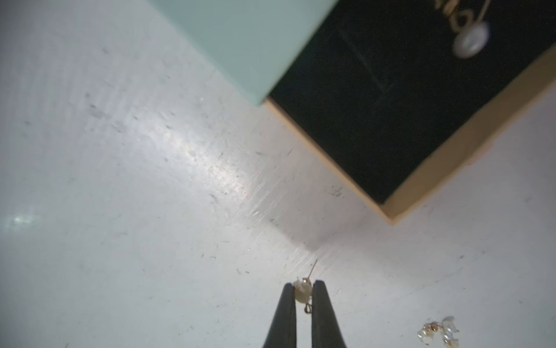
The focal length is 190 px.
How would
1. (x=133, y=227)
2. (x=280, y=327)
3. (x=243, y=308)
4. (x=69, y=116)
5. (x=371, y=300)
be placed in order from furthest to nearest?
(x=371, y=300), (x=243, y=308), (x=133, y=227), (x=69, y=116), (x=280, y=327)

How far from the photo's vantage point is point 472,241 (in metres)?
0.16

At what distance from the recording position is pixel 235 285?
0.442 ft

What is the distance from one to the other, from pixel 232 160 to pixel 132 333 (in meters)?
0.15

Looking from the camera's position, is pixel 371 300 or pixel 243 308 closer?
pixel 243 308

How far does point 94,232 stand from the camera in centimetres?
11.5

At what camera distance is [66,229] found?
115 millimetres

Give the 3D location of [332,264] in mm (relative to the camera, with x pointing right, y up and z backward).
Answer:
(36, -58, -143)

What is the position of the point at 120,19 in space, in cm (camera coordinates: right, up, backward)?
(-6.6, 5.9, -7.8)

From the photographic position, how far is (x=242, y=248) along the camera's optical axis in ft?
0.41

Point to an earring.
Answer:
(302,293)

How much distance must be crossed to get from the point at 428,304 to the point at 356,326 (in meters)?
0.07

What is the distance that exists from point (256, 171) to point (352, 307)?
0.476 feet

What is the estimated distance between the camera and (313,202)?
11.7 cm

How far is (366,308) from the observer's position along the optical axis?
172mm

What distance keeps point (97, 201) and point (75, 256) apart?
4.5cm

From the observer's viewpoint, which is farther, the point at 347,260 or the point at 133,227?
the point at 347,260

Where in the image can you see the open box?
(240, 36)

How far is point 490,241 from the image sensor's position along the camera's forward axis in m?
0.16
